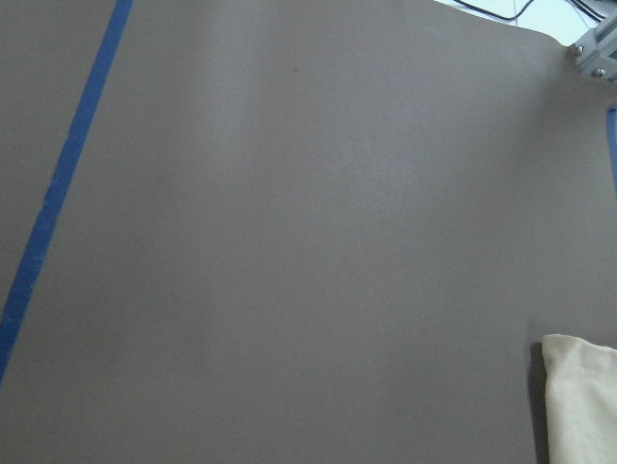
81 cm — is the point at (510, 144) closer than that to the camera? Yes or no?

Yes

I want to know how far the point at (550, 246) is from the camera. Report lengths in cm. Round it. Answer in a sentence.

The camera sees the point at (550, 246) at a depth of 36 cm.

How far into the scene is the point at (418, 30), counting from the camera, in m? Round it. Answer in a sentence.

From the viewpoint of this photo, the point at (418, 30) is 0.40 m away.

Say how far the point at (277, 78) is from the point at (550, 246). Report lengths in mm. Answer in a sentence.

Between the point at (277, 78) and the point at (550, 246), the distance is 226 mm.

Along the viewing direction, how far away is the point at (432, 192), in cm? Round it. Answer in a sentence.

The point at (432, 192) is at a depth of 34 cm.

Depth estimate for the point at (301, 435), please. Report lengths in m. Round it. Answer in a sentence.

The range from the camera to the point at (301, 435) is 0.26 m.

